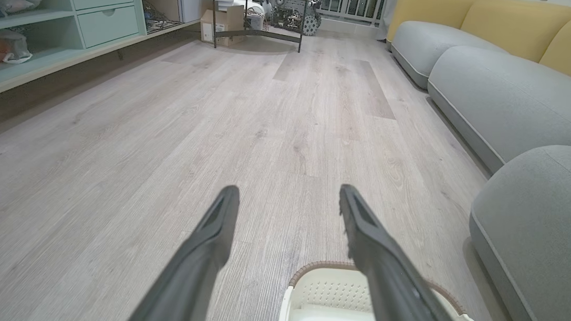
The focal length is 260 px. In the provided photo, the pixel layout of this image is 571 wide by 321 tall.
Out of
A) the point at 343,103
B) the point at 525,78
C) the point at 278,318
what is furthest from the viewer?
the point at 343,103

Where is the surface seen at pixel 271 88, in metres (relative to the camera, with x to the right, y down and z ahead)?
(-0.082, -0.427, 1.521)

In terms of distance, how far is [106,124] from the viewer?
1.031m

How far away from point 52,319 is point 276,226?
48.9 centimetres

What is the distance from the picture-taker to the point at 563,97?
2.621 ft

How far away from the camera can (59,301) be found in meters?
0.503

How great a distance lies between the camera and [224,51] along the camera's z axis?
6.660 feet

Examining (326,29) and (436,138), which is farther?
(326,29)

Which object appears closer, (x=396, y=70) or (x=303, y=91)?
(x=303, y=91)

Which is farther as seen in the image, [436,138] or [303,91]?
[303,91]

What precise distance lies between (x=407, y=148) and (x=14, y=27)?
172.7cm

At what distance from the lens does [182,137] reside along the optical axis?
1.002m

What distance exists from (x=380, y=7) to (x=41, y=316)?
4136mm

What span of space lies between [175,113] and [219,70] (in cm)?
62.6

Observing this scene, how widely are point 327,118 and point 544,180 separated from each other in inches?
35.31

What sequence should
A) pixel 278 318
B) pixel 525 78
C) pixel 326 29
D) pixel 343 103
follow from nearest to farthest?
pixel 278 318 < pixel 525 78 < pixel 343 103 < pixel 326 29

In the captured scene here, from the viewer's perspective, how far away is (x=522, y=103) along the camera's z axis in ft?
2.822

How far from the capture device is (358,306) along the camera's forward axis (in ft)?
1.580

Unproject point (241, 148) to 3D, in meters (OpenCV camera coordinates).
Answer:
(-0.168, -0.045, 0.982)

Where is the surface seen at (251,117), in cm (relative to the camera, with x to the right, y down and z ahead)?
(-15.7, -19.9, 119.6)

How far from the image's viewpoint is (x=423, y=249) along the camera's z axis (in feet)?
2.243

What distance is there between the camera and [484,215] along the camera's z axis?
1.959 feet

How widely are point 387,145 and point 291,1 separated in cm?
271.8
